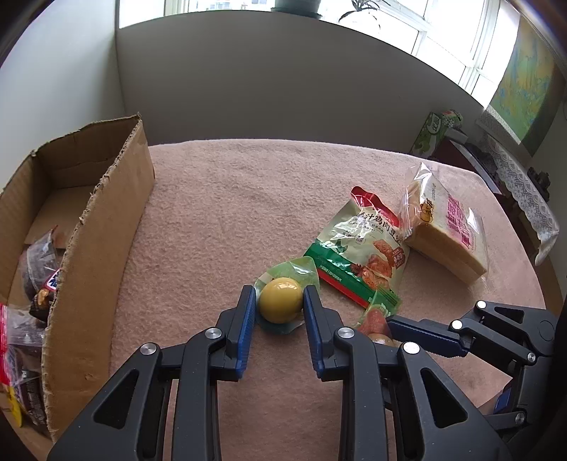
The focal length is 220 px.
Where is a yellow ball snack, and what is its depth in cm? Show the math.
Position in the image: (280, 301)
Endpoints: (280, 277), (280, 323)
Apparent size = 323 - 277 = 46 px
Real size ≈ 2.5 cm
Depth = focal length · real size / apparent size = 220 · 2.5 / 46 = 12.0 cm
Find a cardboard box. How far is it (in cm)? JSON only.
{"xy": [107, 176], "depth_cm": 8.4}
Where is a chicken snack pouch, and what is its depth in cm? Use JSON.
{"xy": [359, 253], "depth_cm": 14.7}
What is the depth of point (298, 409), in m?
0.089
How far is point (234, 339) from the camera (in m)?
0.074
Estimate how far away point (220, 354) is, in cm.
7.1
